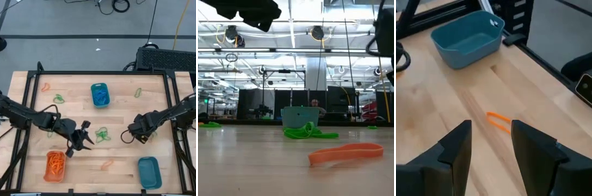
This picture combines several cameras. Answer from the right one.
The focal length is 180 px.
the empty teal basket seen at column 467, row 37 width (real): 16.0 cm
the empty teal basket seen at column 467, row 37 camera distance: 45.2 cm
